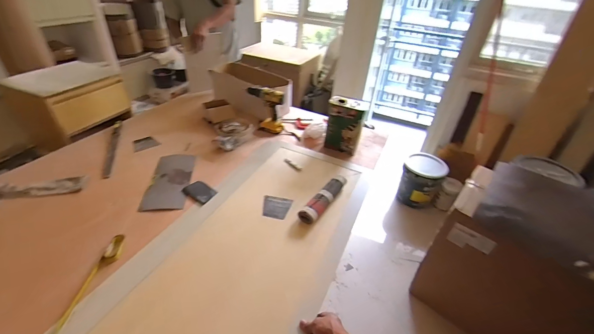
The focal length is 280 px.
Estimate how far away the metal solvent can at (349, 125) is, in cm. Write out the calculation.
Opposite edges: (350, 98), (335, 150)
Physical size: about 24.5 cm
Apparent size = sqrt((350 - 335)^2 + (150 - 98)^2) = 54 px
Depth = focal length * physical size / apparent size = 280 * 24.5 / 54 = 127.0 cm
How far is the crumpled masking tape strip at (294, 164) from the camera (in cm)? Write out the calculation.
Opposite edges: (284, 159), (301, 170)
Physical size: about 8.6 cm
Apparent size = sqrt((301 - 284)^2 + (170 - 159)^2) = 20 px
Depth = focal length * physical size / apparent size = 280 * 8.6 / 20 = 120.4 cm
